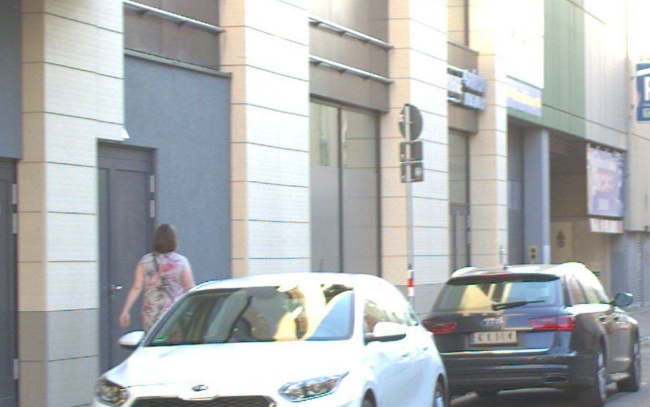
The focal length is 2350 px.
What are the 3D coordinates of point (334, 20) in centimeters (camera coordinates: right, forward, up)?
(12, 3000, 231)

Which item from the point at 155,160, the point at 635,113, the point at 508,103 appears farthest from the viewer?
the point at 635,113

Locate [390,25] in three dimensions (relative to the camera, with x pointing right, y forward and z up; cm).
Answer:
(94, 3369, 253)

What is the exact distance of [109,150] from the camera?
2125cm

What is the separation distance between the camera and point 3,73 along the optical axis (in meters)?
19.6

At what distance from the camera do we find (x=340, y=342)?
1529 cm

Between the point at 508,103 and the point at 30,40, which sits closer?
the point at 30,40

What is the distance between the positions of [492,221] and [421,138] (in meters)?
6.70

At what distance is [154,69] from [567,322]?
186 inches

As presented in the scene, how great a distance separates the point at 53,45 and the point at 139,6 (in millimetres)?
1979

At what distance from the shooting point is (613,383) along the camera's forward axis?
2333cm

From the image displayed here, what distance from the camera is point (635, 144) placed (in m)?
57.5

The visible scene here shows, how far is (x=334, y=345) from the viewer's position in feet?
49.8

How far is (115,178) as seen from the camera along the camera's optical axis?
70.4 feet

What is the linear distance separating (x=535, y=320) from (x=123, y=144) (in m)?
4.34

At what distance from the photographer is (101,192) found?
21.1 metres

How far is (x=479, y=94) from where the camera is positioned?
38.4 metres

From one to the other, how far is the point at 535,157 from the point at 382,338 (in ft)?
102

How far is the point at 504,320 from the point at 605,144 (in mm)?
33759

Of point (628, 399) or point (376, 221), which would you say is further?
point (376, 221)

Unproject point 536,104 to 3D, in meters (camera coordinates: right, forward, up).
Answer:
(3.93, 43.69, 1.82)

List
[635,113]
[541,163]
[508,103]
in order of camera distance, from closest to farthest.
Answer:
[508,103]
[541,163]
[635,113]

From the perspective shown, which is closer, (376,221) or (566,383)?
(566,383)
